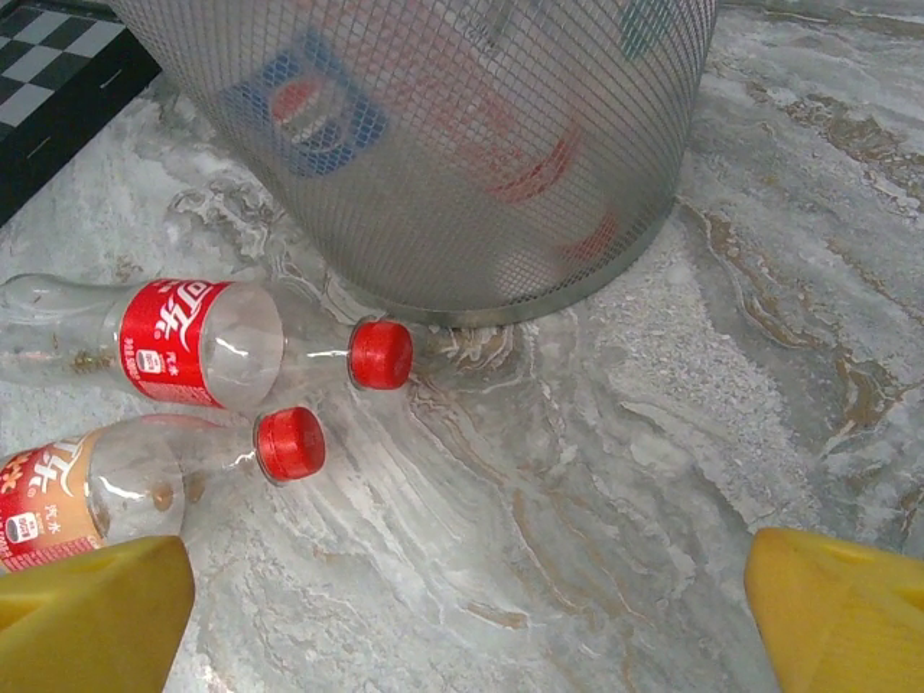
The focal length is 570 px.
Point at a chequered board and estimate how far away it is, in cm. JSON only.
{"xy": [46, 44], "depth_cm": 46.3}
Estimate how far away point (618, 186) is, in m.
0.220
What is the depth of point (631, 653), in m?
0.204
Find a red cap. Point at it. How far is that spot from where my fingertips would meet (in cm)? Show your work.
Where the fingertips would meet: pixel (470, 560), depth ≈ 9.3 cm
Red cap: pixel (383, 345), depth ≈ 23.7 cm
Forward = object depth - fingertip depth = 23.7 - 9.3 = 14.4 cm
Right of the fingertips ≈ -3.5 cm
Down from the fingertips ≈ -3.6 cm
Total distance = sqrt(forward^2 + right^2 + down^2) = sqrt(14.4^2 + (-3.5)^2 + (-3.6)^2) = 15.3 cm
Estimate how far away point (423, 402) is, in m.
0.272
